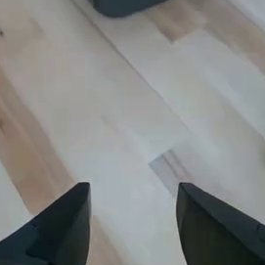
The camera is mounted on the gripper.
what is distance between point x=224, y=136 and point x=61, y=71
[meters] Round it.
I get 0.14 m.
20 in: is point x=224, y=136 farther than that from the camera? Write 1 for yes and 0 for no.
0
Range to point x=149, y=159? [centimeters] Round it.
Point x=149, y=159 sits about 24 cm away.
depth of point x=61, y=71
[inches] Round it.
Maybe 10 in.
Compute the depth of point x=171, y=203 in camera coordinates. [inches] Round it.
That's 9 in.
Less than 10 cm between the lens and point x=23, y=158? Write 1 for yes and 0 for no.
0
